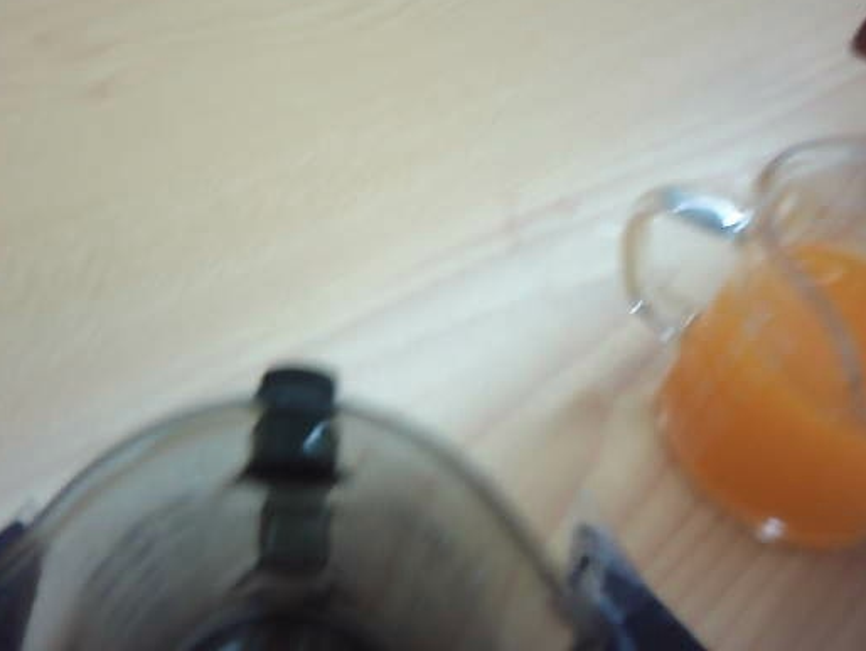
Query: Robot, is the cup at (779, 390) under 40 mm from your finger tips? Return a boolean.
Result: false
